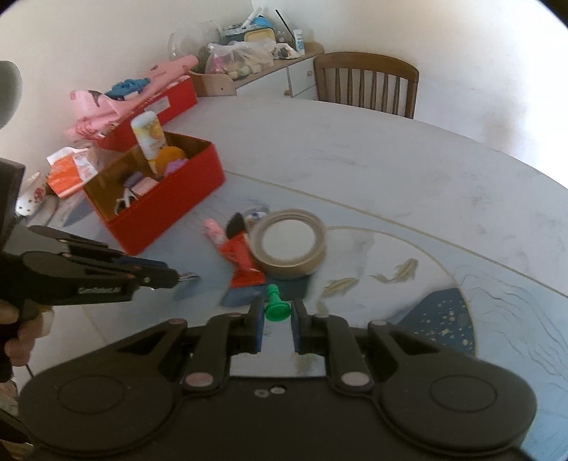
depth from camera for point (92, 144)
18.3 inches.
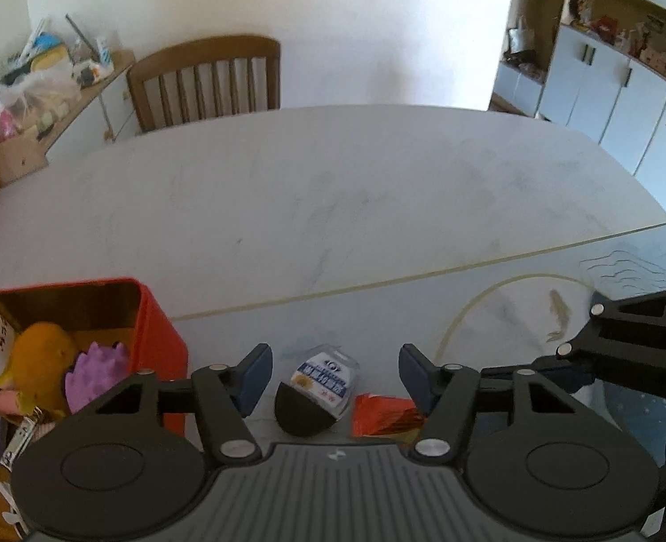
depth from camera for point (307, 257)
9.6 inches.
